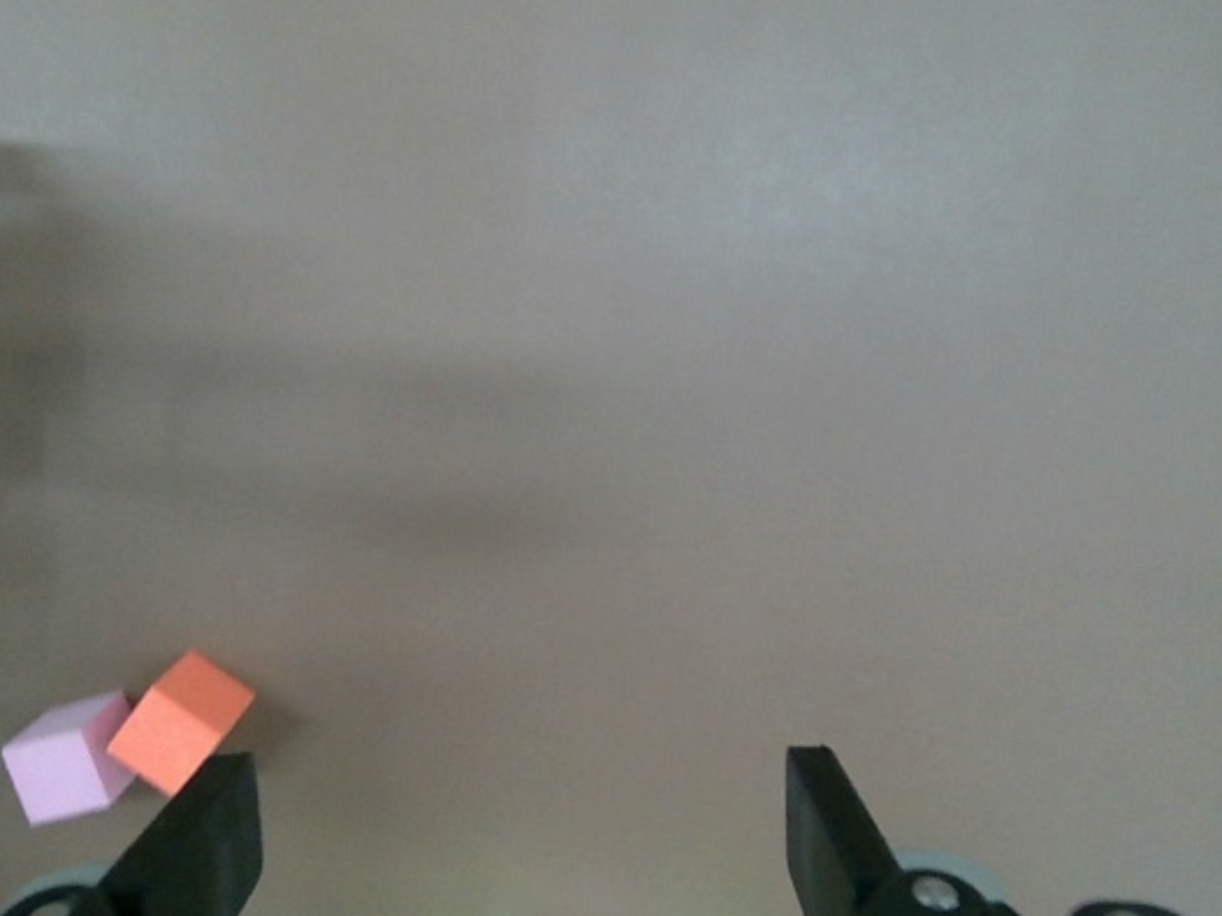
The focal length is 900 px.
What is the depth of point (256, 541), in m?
0.65
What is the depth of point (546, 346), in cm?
60.9
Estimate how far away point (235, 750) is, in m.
0.69
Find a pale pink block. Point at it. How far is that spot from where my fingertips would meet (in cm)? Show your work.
Where the fingertips would meet: at (526, 761), depth ≈ 16.4 cm
Pale pink block: at (61, 773), depth ≈ 62.5 cm
Ahead = object depth - fingertip depth = 62.5 - 16.4 = 46.1 cm
Right of the fingertips ≈ -35.8 cm
Down from the fingertips ≈ 17.8 cm
Total distance = sqrt(ahead^2 + right^2 + down^2) = sqrt(46.1^2 + (-35.8)^2 + 17.8^2) = 61.0 cm
